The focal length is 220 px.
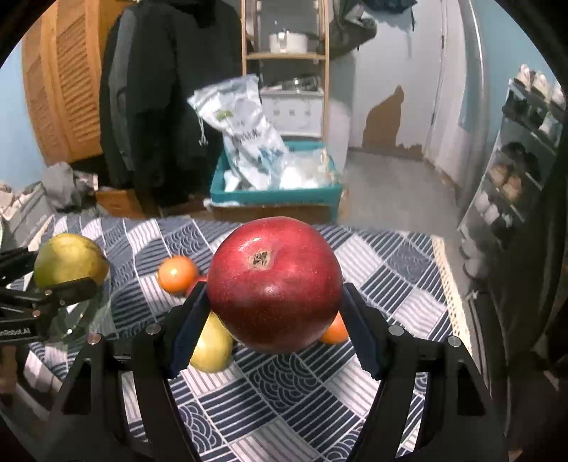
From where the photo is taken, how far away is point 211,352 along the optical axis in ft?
0.698

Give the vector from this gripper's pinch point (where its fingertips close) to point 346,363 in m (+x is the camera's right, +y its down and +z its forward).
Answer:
(0.096, 0.143, 0.116)

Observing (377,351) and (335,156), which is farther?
(335,156)

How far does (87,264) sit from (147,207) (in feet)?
2.966

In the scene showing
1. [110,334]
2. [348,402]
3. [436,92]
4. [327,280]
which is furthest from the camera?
[436,92]

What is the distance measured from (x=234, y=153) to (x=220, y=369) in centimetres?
53.0

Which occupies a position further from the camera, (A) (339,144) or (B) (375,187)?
(B) (375,187)

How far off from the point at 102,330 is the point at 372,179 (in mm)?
1430

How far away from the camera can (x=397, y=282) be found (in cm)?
32.1

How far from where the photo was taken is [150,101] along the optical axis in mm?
470

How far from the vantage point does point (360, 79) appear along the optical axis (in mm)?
1158

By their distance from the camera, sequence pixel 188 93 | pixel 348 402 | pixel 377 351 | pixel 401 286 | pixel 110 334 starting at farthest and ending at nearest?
pixel 188 93, pixel 401 286, pixel 110 334, pixel 348 402, pixel 377 351

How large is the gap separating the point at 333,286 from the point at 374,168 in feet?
4.919

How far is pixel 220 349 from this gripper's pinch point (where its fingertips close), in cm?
14.8

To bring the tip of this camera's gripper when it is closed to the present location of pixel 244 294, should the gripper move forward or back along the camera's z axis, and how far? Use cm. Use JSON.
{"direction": "back", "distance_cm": 4.4}

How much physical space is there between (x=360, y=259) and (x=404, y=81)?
1.533 metres

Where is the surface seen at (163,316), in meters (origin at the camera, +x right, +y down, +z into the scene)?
(-0.172, 0.134, 0.289)

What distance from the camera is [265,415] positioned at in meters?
0.193

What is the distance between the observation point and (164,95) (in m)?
0.486

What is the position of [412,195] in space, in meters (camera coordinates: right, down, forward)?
(0.840, -0.209, 1.133)

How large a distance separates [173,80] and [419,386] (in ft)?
2.835

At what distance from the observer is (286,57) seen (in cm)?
57.7

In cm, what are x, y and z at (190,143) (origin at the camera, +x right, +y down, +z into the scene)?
(-27.2, -28.0, 63.1)

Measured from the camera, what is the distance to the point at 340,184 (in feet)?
1.773

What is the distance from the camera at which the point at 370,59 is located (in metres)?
1.034

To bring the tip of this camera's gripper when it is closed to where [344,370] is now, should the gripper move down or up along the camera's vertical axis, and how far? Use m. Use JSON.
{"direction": "down", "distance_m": 0.150}

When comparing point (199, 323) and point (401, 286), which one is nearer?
point (199, 323)
